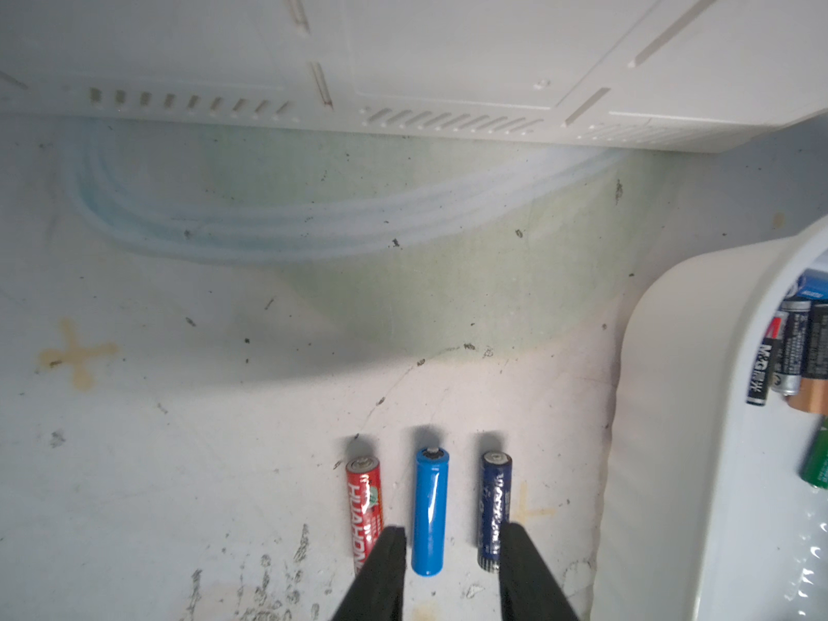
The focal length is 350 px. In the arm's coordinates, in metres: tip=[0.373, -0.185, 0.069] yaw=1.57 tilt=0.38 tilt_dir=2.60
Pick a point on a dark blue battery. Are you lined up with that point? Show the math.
Dark blue battery: at (495, 492)
Where the gripper would land: (427, 435)
Error right in the image ~ 0.027 m
Error up in the image ~ -0.021 m
Image right, in the arm's axes = (cos(yaw), sin(yaw)) = (cos(1.57), sin(1.57)) = (0.001, 1.000)
Image up, in the arm's axes = (-sin(yaw), cos(yaw)) = (-1.000, 0.001)
Move = error right * image right + error up * image up = 0.027 * (0.001, 1.000) + (-0.021) * (-1.000, 0.001) = (0.021, 0.027) m
Target = tip + move = (0.373, -0.185) + (0.021, 0.027) = (0.394, -0.158) m
Length of the move = sqrt(0.021**2 + 0.027**2) = 0.034 m
Lined up (within 0.02 m)? 0.034 >= 0.02, so no
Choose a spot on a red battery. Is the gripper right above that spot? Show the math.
Red battery: at (364, 467)
Where the gripper would land: (427, 435)
Error right in the image ~ -0.026 m
Error up in the image ~ -0.006 m
Image right, in the arm's axes = (cos(yaw), sin(yaw)) = (cos(1.57), sin(1.57)) = (0.001, 1.000)
Image up, in the arm's axes = (-sin(yaw), cos(yaw)) = (-1.000, 0.001)
Move = error right * image right + error up * image up = -0.026 * (0.001, 1.000) + (-0.006) * (-1.000, 0.001) = (0.006, -0.026) m
Target = tip + move = (0.373, -0.185) + (0.006, -0.026) = (0.379, -0.211) m
Length of the move = sqrt(0.006**2 + (-0.026)**2) = 0.027 m
Lined up (within 0.02 m)? 0.027 >= 0.02, so no
